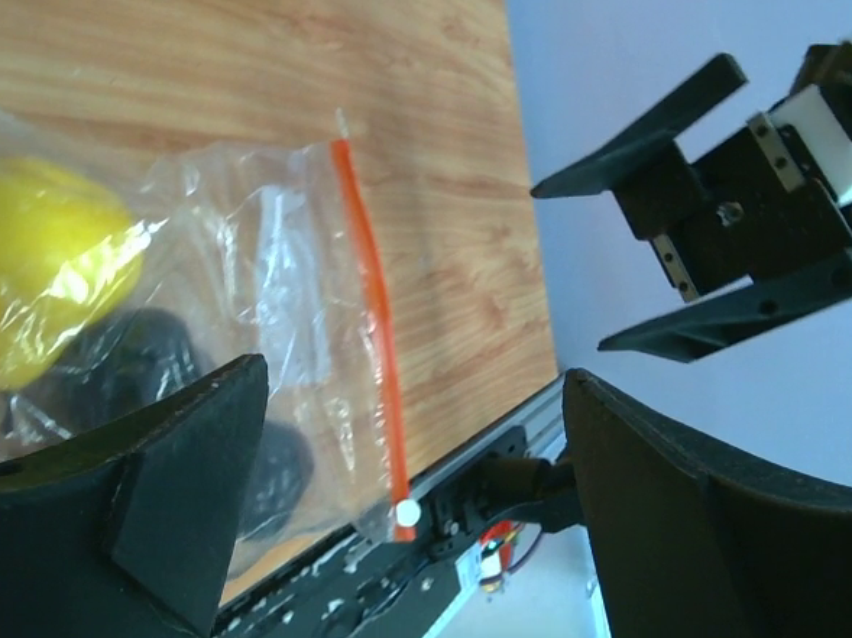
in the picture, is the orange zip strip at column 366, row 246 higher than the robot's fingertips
Yes.
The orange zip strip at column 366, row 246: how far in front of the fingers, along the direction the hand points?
Around 6.1 in.
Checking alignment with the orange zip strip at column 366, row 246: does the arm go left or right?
Left.
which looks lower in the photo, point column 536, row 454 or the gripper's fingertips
Point column 536, row 454.
